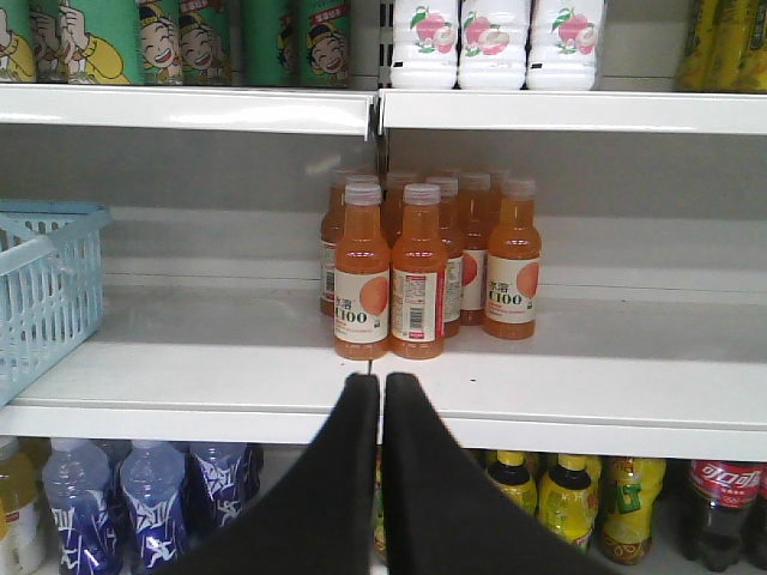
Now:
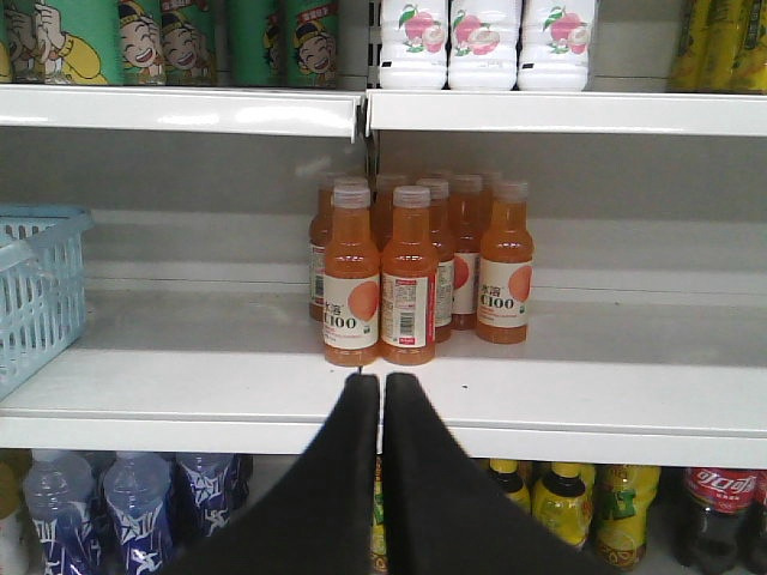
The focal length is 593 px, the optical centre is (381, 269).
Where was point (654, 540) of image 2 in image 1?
[660, 534]
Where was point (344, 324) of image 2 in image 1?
[355, 318]
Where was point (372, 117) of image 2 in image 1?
[384, 116]
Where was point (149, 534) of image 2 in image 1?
[163, 523]
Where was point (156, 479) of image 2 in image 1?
[171, 469]
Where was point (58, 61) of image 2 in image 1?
[81, 62]
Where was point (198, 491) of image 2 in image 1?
[211, 482]
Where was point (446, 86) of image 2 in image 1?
[456, 86]
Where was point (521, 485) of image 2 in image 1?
[528, 478]
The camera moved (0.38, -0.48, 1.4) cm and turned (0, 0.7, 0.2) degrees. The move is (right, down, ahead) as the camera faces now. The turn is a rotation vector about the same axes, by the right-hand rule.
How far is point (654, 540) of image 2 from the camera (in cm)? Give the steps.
Match in image 1: (660, 534)
Lens distortion: small
Without the rotation = (660, 534) rotated by (0, -0.7, -0.2) degrees = (652, 532)
Parallax in y = 532 − 540 = -8 px, too small to triangulate
Estimated depth ≈ 80.7 cm
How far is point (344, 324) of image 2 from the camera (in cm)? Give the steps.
Match in image 1: (355, 318)
Lens distortion: small
Without the rotation = (355, 318) rotated by (0, -0.7, -0.2) degrees = (348, 318)
Parallax in y = 318 − 324 = -6 px, too small to triangulate
Estimated depth ≈ 64.5 cm
